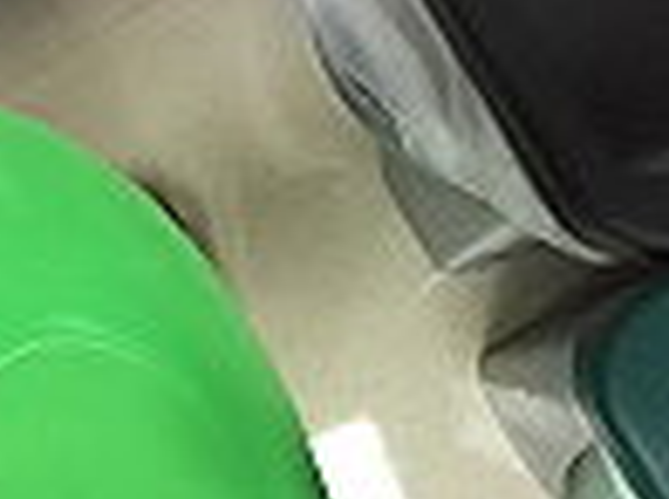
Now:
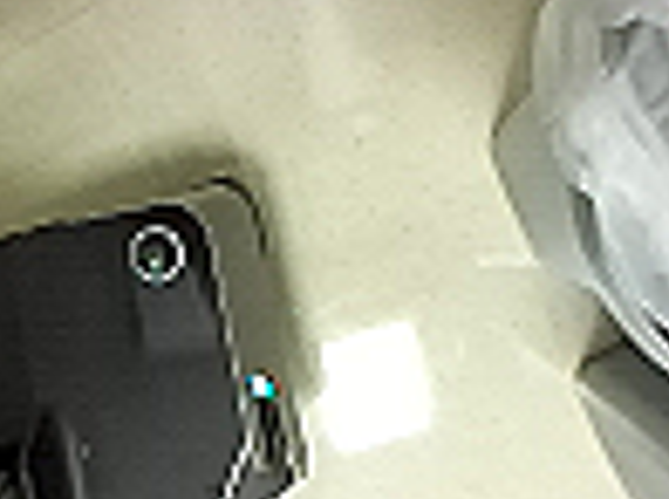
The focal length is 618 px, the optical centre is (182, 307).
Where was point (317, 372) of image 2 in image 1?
hidden
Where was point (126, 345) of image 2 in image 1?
hidden
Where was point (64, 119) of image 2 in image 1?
hidden
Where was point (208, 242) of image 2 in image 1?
hidden
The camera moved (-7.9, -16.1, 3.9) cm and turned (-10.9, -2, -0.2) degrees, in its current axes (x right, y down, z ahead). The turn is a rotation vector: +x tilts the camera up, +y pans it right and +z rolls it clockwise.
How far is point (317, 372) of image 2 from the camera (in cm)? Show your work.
Match in image 1: hidden, so can't triangulate
Estimated depth ≈ 85.3 cm
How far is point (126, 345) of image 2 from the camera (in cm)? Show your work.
Match in image 1: hidden, so can't triangulate
Estimated depth ≈ 61.2 cm
